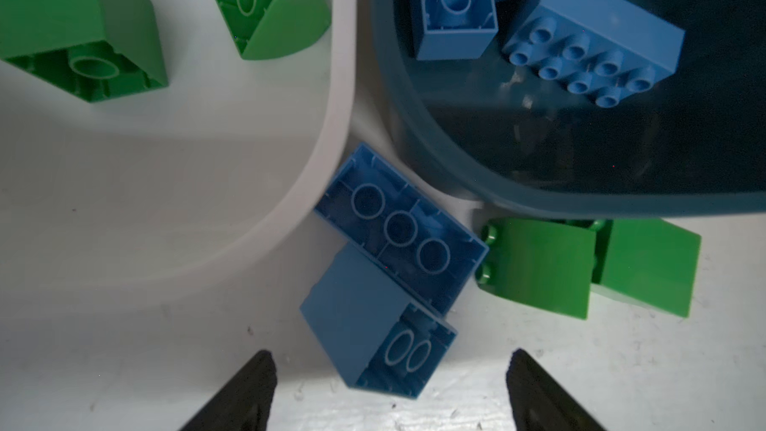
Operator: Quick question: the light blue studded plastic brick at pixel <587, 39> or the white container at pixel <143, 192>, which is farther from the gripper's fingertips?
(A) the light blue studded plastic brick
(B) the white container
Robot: A
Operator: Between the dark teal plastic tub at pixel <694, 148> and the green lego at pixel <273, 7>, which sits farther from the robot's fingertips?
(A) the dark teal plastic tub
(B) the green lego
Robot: A
